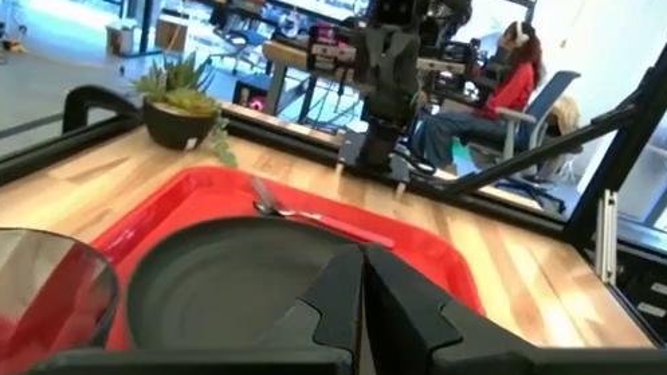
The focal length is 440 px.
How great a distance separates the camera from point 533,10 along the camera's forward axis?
3932 mm

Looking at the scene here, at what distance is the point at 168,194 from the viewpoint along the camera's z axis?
0.462m

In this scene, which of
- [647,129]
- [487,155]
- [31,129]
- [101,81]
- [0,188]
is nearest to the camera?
[0,188]

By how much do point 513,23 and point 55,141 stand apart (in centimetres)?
290.0

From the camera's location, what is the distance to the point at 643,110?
0.650 m

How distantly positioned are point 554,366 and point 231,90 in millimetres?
2837

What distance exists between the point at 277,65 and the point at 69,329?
1854 mm

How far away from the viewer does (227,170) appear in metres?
0.547

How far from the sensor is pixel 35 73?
10.610 ft

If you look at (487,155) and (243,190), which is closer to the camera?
(243,190)

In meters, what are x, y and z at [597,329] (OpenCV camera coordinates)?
(0.306, 0.165, 0.508)

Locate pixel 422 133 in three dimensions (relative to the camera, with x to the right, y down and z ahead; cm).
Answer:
(61.3, -37.5, 305.3)

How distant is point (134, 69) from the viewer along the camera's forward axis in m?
3.834

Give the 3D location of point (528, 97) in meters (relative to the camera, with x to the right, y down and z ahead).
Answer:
(1.264, -0.586, 2.858)

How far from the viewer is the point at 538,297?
1.755 ft

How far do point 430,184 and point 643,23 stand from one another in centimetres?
392.7

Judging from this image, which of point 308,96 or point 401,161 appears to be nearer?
point 401,161

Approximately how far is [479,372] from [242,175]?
521mm

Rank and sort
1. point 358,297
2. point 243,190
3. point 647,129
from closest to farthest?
point 358,297 → point 243,190 → point 647,129

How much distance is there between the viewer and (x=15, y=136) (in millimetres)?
2311

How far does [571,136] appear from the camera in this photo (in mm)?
677

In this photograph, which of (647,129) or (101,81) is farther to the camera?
(101,81)

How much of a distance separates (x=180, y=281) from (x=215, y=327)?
0.047m
